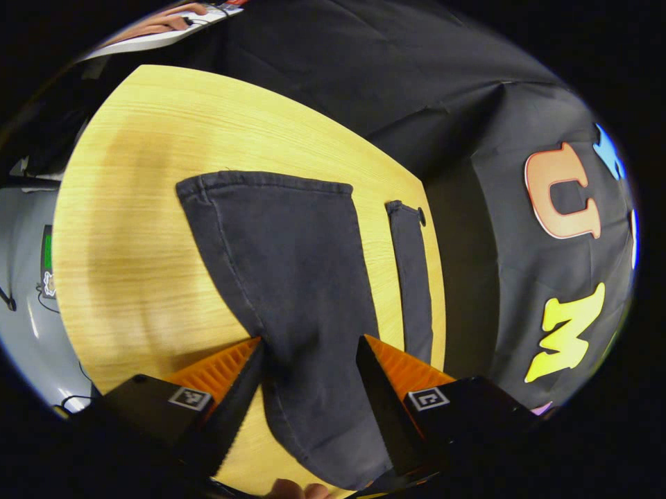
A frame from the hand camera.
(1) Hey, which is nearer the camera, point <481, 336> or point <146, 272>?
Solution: point <146, 272>
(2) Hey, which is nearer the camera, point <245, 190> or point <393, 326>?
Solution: point <245, 190>
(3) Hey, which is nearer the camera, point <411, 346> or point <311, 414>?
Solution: point <311, 414>
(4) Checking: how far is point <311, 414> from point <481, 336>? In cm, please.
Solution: approx. 66.5 centimetres
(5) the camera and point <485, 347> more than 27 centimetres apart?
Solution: yes
